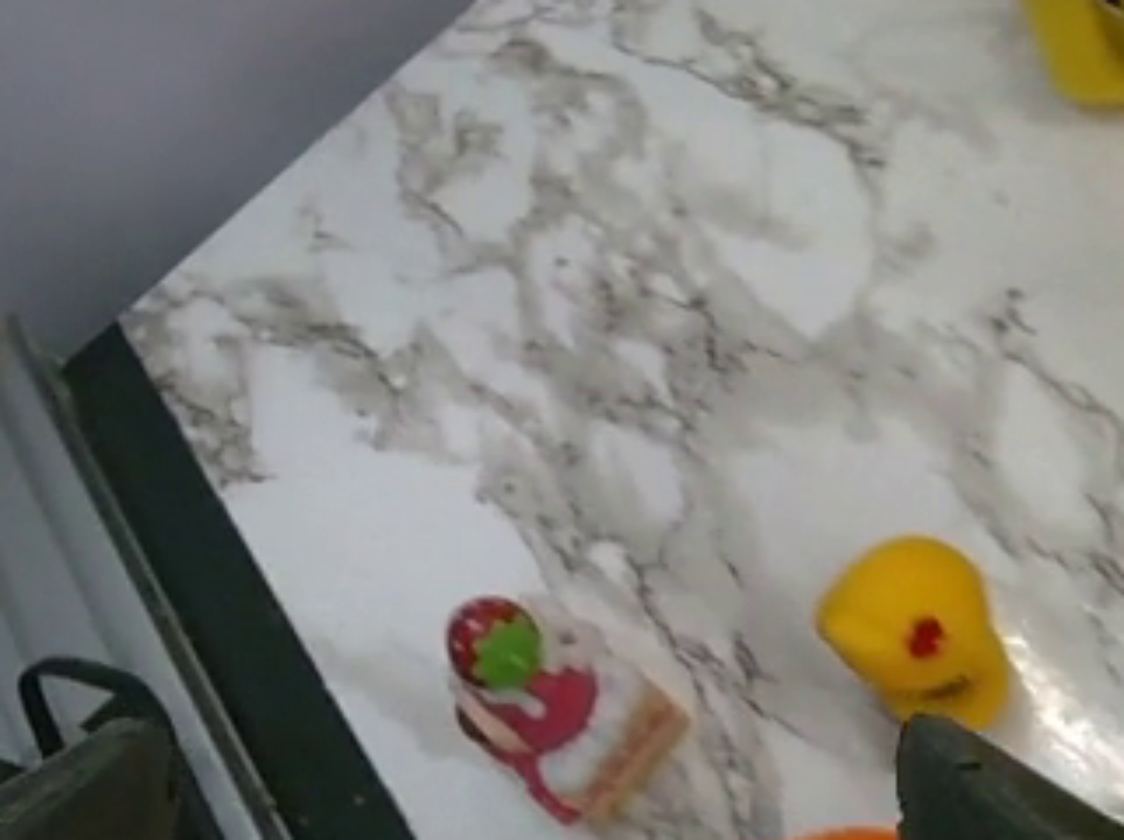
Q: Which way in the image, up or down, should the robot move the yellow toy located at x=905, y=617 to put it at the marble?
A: up
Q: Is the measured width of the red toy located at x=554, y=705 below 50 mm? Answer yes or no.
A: yes
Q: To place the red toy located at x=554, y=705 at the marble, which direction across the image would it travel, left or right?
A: right
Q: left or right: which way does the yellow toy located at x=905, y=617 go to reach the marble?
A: left
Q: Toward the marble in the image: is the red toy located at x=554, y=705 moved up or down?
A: up
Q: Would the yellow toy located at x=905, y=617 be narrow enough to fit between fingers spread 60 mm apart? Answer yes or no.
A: yes
